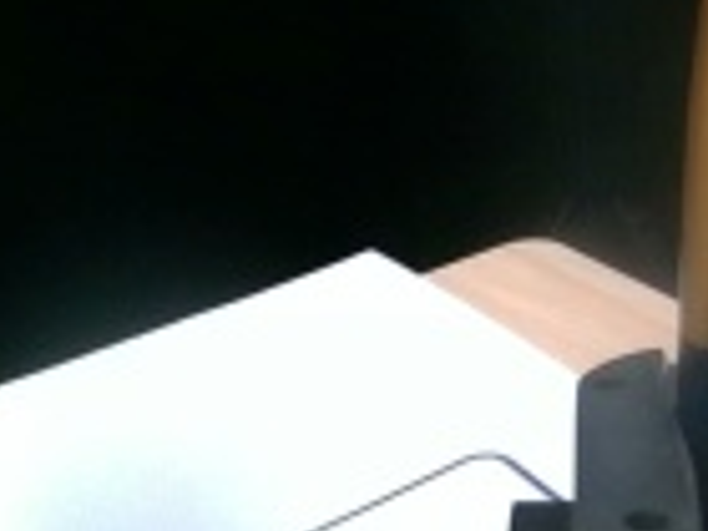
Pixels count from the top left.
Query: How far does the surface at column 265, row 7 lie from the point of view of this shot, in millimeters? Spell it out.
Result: One thousand twenty-six millimetres
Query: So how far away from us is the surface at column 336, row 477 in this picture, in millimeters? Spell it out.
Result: Four hundred eight millimetres
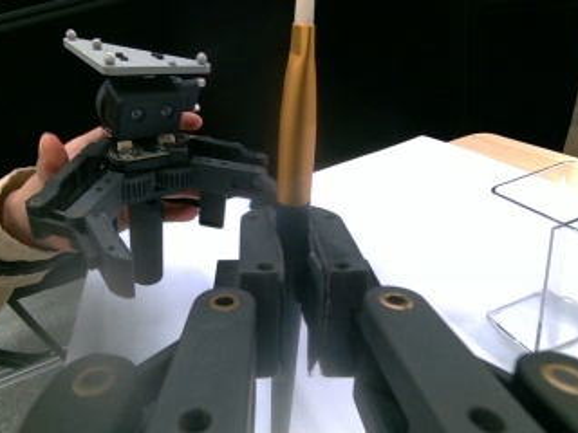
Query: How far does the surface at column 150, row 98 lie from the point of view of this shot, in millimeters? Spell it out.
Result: Two hundred eleven millimetres
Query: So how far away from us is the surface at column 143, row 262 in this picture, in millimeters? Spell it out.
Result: Two hundred seventy-six millimetres
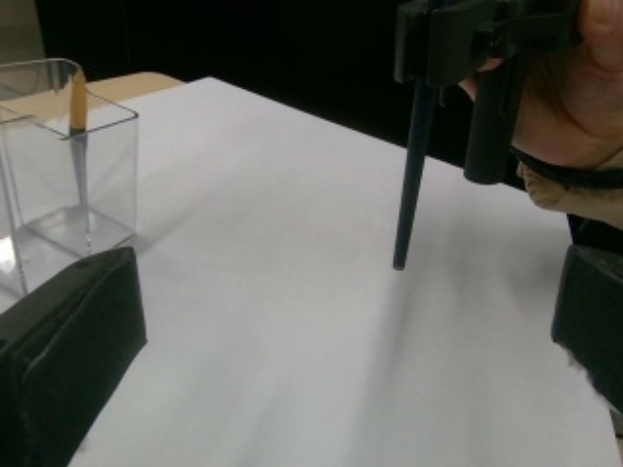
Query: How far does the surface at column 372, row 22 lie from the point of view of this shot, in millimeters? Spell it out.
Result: Seven hundred fifty-six millimetres
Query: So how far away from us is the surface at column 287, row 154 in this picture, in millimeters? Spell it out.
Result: Four hundred forty-seven millimetres
